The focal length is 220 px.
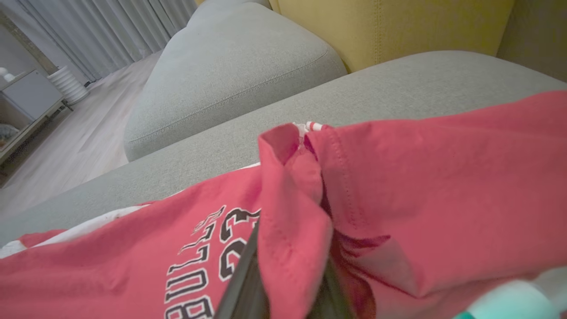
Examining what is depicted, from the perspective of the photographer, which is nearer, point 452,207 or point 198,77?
point 452,207

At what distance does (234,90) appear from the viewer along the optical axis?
468mm

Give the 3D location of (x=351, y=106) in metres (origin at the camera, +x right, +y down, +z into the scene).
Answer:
(0.078, -0.081, 0.250)

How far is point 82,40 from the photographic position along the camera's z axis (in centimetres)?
267.9

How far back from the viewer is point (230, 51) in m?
0.573

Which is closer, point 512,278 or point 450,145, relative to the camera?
point 512,278

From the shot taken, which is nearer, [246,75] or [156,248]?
[156,248]

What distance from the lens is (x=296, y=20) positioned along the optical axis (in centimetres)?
85.4

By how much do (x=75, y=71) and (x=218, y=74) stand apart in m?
3.659

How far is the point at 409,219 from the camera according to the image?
0.108 meters

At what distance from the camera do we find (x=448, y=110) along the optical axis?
20.2 cm

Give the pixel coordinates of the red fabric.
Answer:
(293, 230)

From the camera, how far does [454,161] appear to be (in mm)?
117

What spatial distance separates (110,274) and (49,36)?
415.8 cm

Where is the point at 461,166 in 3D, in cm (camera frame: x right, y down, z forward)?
(9.5, -0.6, 11.6)

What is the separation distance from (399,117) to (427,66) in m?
0.130

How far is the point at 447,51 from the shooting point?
11.98 inches

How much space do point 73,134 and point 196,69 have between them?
6.373 feet
